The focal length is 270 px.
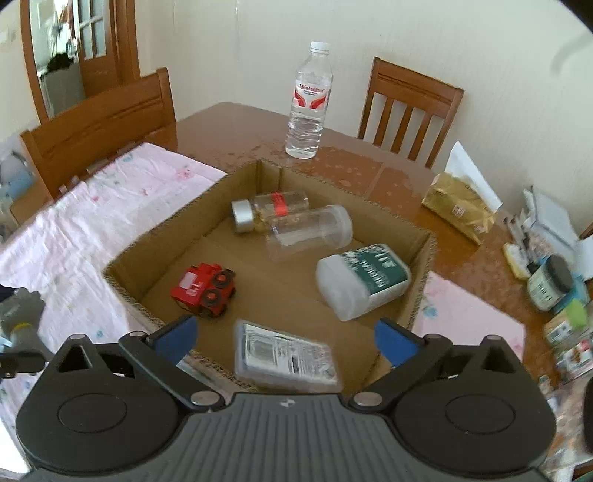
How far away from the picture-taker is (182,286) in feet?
0.822

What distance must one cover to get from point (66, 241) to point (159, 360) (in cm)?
38.5

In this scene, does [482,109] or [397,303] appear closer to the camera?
[397,303]

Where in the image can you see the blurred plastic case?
(285,357)

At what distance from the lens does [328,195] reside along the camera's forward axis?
33.2 cm

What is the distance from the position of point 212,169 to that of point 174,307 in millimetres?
261

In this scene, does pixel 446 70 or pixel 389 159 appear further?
pixel 446 70

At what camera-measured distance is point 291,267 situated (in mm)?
314

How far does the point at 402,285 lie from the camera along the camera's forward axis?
264 mm

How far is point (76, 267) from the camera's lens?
0.950 feet

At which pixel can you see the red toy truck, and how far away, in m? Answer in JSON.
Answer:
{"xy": [203, 286], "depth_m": 0.251}

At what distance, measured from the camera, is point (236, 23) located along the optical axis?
1.019 m

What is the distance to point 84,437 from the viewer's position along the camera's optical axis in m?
0.034

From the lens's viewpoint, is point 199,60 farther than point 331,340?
Yes

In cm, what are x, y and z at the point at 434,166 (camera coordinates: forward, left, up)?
(105.7, -65.6, 39.1)

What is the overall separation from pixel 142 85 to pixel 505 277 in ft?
2.741

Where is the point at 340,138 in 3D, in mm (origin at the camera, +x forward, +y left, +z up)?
(569, -120, 260)

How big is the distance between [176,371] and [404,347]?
8.5 centimetres

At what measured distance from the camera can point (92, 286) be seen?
0.914ft
